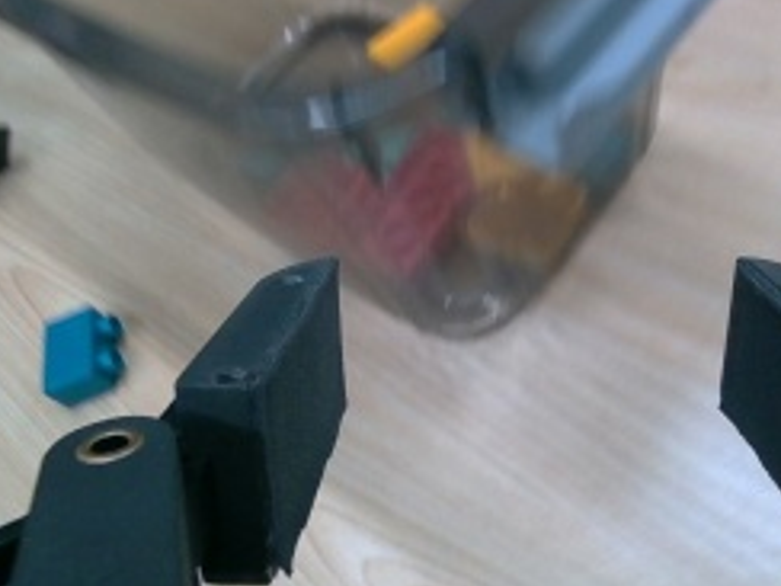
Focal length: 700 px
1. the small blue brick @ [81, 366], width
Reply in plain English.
The width of the small blue brick @ [81, 366] is 2.7 cm.
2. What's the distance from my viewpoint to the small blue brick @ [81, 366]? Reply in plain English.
The small blue brick @ [81, 366] lies at roughly 24.8 cm from the camera.
